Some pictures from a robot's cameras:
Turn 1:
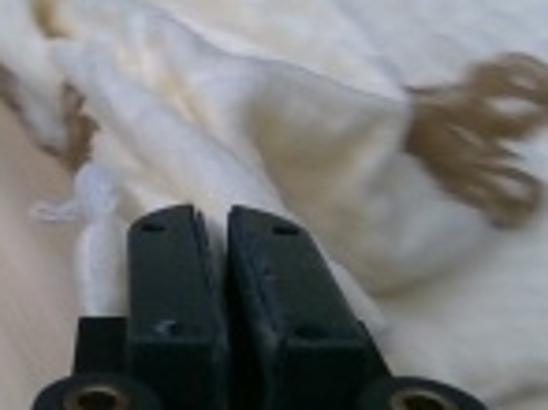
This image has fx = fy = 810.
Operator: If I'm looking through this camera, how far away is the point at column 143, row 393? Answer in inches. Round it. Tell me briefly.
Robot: Looks like 3 inches.
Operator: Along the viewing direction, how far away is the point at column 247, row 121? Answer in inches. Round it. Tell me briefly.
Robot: I'd say 6 inches.
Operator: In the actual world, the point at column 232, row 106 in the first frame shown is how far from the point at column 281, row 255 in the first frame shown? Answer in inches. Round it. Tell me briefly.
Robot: Estimated: 2 inches.
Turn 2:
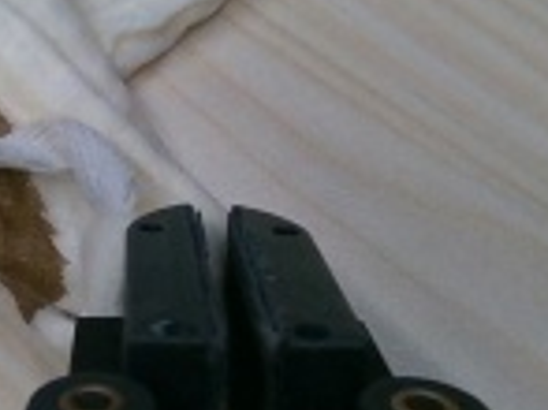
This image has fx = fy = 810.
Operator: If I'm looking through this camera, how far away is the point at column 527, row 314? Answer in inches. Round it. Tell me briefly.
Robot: It's 5 inches away.
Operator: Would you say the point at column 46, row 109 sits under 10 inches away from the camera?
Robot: Yes.
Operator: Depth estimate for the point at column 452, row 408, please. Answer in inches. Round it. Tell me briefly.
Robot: It's roughly 3 inches from the lens.
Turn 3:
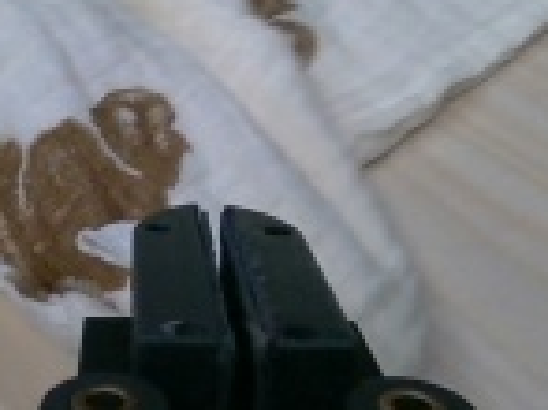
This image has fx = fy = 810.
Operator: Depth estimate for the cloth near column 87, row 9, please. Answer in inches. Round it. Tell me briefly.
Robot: I'd estimate 7 inches.
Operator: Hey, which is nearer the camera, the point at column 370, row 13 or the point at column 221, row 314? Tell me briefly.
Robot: Going with the point at column 221, row 314.
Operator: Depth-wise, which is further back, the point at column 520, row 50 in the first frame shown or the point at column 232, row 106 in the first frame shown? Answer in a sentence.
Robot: The point at column 520, row 50 in the first frame shown is deeper.
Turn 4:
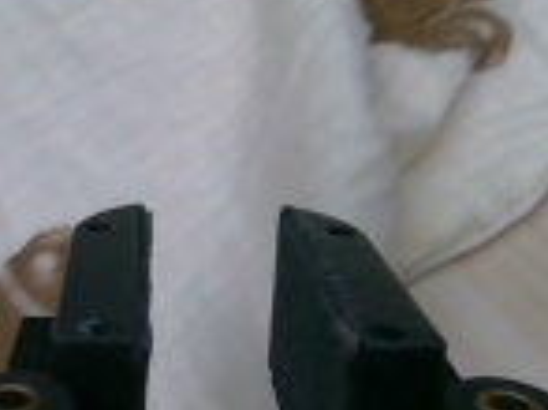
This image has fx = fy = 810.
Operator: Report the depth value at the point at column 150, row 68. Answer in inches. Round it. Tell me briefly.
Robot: 8 inches or so.
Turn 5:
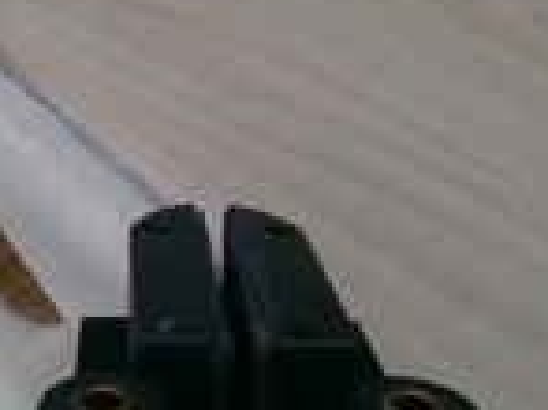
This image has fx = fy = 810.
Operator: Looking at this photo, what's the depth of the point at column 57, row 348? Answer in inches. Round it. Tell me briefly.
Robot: Maybe 6 inches.
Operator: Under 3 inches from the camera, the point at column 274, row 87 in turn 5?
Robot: No.
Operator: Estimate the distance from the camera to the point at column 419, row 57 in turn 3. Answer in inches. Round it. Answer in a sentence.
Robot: The point at column 419, row 57 in turn 3 sits about 9 inches away.
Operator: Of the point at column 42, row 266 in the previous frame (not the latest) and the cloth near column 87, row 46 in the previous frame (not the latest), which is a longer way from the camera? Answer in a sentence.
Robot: The cloth near column 87, row 46 in the previous frame (not the latest) is more distant.
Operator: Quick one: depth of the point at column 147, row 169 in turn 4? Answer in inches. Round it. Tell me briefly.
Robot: Roughly 7 inches.
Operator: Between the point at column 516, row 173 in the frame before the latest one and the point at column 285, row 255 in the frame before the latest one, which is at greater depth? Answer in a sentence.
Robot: The point at column 516, row 173 in the frame before the latest one is more distant.
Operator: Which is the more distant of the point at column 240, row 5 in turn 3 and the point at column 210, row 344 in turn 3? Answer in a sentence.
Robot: The farther one is the point at column 240, row 5 in turn 3.
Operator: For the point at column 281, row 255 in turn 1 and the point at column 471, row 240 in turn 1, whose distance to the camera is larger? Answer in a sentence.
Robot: My answer is the point at column 471, row 240 in turn 1.
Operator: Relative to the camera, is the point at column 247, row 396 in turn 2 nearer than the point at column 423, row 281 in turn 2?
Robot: Yes.
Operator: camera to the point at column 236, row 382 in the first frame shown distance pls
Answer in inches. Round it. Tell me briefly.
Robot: Around 3 inches.
